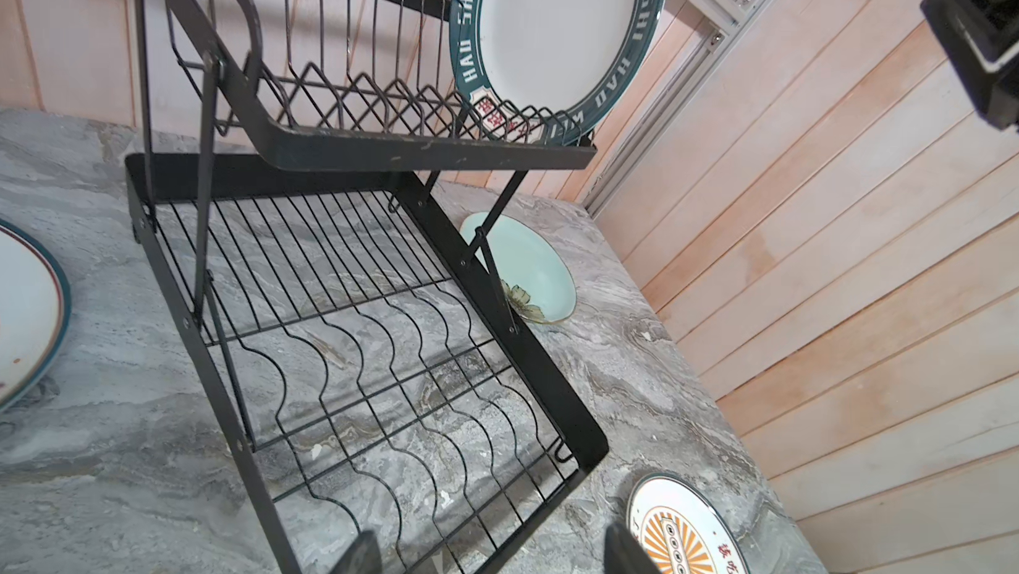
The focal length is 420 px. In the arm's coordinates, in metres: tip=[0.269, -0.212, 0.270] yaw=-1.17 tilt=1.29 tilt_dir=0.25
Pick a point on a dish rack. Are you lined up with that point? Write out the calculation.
Dish rack: pixel (407, 422)
Spot straight below the gripper: below the picture
Gap right in the picture ≈ 0.045 m
Gap up in the picture ≈ 0.180 m
Picture right, in the arm's axes = (cos(yaw), sin(yaw)) = (cos(-1.17), sin(-1.17)) = (0.390, -0.921)
Picture up, in the arm's axes = (-sin(yaw), cos(yaw)) = (0.921, 0.390)
Move = gap right * picture right + gap up * picture up = 0.045 * (0.390, -0.921) + 0.180 * (0.921, 0.390) = (0.183, 0.029) m
Goal = tip + move = (0.269, -0.212) + (0.183, 0.029) = (0.452, -0.183) m
Length of the move = sqrt(0.183^2 + 0.029^2) = 0.185 m
Lined up (within 0.02 m)? 0.185 >= 0.02, so no
